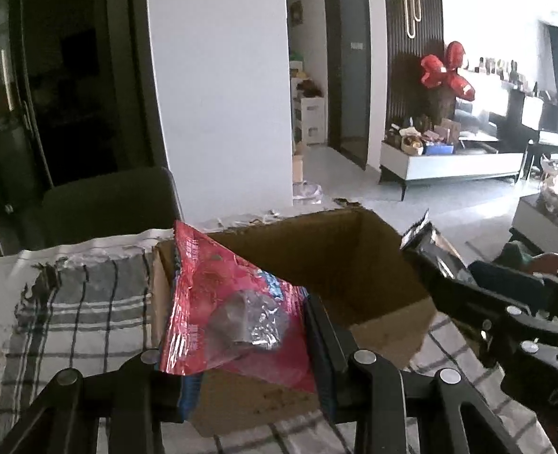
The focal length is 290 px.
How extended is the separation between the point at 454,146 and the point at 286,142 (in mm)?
1762

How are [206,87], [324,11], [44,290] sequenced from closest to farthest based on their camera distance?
1. [44,290]
2. [206,87]
3. [324,11]

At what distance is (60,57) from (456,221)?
9.117 ft

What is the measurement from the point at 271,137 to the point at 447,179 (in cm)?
179.8

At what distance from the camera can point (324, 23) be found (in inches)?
110.37

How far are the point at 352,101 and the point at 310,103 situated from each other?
1.880 feet

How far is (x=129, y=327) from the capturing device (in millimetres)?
356

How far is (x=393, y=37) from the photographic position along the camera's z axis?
6.190ft

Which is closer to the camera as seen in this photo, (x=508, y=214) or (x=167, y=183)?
(x=167, y=183)

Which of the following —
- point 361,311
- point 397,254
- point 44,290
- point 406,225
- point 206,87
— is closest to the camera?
point 397,254

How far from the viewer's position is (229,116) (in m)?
1.222

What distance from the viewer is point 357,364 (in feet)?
0.251

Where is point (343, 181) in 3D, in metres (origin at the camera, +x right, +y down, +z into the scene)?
(0.585, -0.405, 2.566)

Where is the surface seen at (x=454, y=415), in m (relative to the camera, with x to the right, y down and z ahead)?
(0.046, 0.047, 0.052)

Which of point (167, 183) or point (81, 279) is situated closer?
point (81, 279)

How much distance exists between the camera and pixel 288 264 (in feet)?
1.070

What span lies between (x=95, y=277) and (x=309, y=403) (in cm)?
41.7

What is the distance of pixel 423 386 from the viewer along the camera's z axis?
0.069 meters

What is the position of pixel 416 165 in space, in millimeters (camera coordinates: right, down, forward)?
(1083, -476, 2072)

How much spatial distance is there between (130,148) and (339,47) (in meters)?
2.689

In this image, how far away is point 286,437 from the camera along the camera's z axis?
23.8 centimetres

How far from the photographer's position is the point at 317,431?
243 millimetres

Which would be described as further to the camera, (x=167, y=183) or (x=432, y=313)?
(x=167, y=183)
